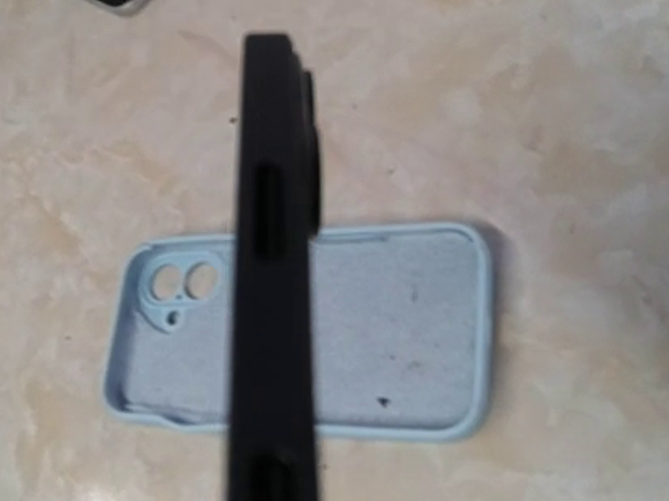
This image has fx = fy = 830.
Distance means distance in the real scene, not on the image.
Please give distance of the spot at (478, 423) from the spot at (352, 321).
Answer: around 60 mm
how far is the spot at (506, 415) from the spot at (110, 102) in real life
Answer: around 244 mm
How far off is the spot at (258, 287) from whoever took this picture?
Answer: around 82 mm
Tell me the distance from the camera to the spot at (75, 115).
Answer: around 400 mm
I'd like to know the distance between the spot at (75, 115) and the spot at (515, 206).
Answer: around 228 mm
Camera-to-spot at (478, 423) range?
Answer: around 267 mm
